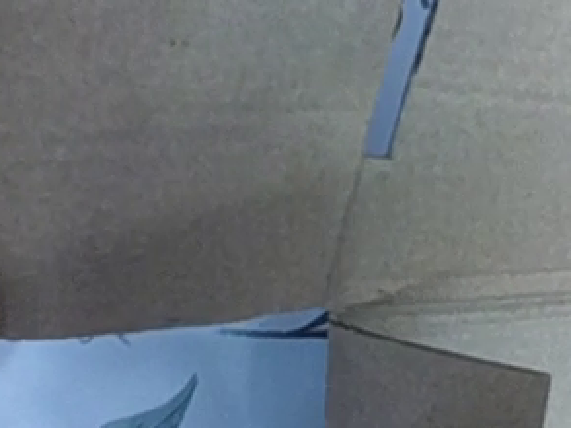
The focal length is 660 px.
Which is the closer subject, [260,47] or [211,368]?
[260,47]

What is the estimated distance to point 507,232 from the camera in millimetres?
108

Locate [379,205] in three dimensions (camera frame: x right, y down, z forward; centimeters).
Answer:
(1.4, -0.1, 10.2)

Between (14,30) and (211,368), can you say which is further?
(211,368)

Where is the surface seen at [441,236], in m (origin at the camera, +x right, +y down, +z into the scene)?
(0.025, 0.004, 0.107)

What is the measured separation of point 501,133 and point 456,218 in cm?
1.6

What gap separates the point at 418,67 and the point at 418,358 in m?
0.04

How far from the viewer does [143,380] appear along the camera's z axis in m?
0.12

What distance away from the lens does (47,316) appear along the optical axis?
11.0cm

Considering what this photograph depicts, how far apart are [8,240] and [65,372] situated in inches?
1.26

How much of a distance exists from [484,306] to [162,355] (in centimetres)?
5.9

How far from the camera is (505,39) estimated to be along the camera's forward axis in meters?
0.09

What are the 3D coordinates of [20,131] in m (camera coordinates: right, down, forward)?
(-0.037, -0.011, 0.088)

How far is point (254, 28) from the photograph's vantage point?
8.5 cm

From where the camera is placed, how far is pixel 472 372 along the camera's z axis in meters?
0.08

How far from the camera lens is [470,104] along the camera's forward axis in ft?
0.31

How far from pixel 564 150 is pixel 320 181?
0.131 ft

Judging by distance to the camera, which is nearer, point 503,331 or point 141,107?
point 141,107

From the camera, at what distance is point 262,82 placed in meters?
0.09

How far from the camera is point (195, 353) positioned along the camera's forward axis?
0.12m

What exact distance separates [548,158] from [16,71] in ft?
0.27
